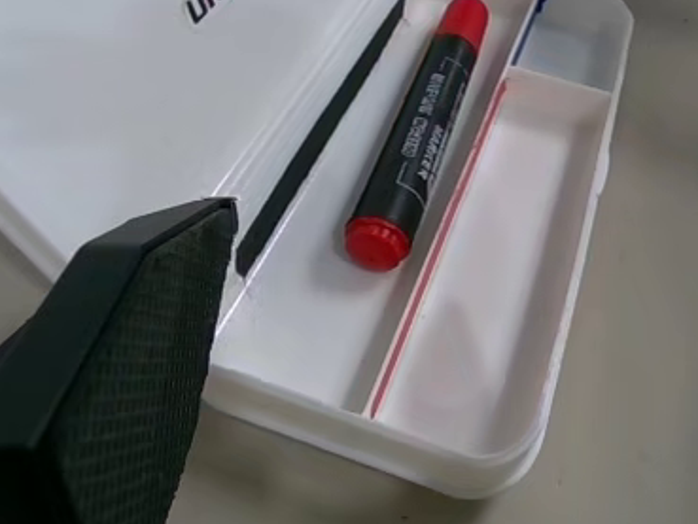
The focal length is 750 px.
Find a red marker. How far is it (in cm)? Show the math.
Position in the image: (390, 209)
Opposite edges: (396, 121), (446, 144)
Apparent size = √((446 - 396)² + (144 - 121)²) = 55 px
Physical size ≈ 1.6 cm
Distance = focal length × physical size / apparent size = 750 × 1.6 / 55 = 21.8 cm
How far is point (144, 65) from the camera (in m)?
0.18
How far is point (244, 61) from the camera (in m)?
0.21
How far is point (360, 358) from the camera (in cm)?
19.0
